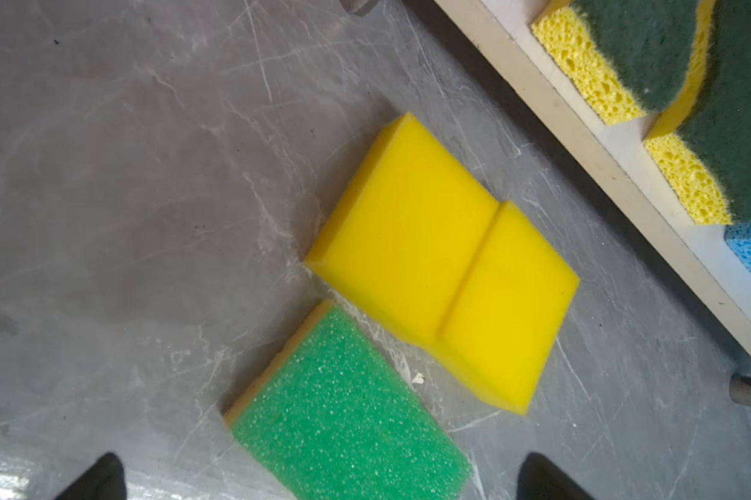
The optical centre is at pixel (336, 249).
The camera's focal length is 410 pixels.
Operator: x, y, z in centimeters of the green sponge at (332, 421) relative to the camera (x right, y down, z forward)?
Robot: 0.4, 7.3, 18.2
